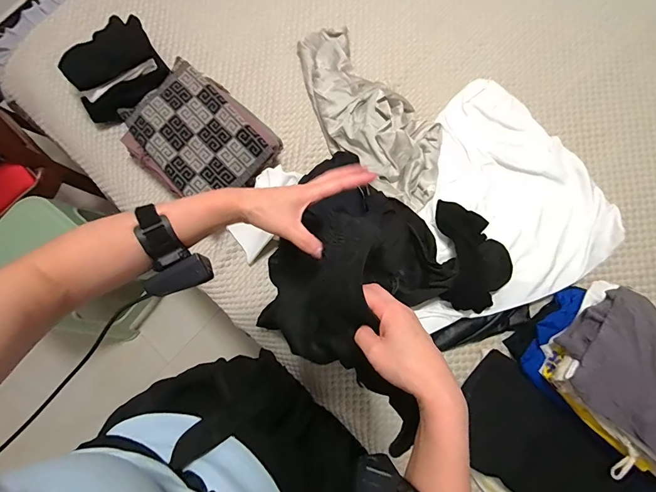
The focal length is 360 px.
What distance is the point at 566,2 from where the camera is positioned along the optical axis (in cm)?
99.6

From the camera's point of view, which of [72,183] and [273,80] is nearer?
[273,80]

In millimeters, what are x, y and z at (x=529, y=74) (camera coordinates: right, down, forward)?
(521, -441, 942)

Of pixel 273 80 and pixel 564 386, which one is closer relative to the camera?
pixel 564 386

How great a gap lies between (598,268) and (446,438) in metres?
0.765

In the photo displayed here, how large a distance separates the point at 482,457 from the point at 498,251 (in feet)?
1.345

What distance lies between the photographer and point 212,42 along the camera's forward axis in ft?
3.281

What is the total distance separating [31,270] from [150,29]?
0.916 meters

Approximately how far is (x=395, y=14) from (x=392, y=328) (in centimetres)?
97.9

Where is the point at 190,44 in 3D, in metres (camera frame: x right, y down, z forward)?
(-0.373, -0.548, 0.992)

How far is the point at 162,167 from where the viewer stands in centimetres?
81.1

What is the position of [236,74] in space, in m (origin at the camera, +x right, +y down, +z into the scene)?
(-0.243, -0.457, 0.972)

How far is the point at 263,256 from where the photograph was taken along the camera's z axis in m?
0.865

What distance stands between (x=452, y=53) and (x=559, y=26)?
11.76 inches

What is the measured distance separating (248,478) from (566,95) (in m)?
1.079

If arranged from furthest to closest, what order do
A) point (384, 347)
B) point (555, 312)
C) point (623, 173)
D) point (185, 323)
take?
1. point (185, 323)
2. point (623, 173)
3. point (555, 312)
4. point (384, 347)

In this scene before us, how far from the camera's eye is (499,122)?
2.959ft

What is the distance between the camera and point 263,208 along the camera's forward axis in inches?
16.04

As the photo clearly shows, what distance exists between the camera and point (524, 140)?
0.891m

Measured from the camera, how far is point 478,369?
76.7 cm

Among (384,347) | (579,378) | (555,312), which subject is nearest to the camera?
(384,347)

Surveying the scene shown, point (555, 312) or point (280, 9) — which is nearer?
point (555, 312)

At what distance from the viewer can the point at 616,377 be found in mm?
621
